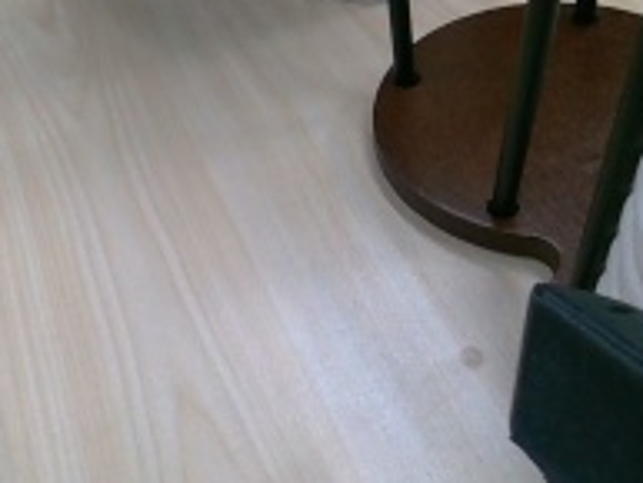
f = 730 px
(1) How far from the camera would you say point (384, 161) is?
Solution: around 248mm
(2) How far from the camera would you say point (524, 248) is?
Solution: around 227mm
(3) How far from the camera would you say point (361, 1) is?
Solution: around 318mm
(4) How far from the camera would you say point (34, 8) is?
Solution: around 352mm
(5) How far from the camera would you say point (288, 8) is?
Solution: around 322mm
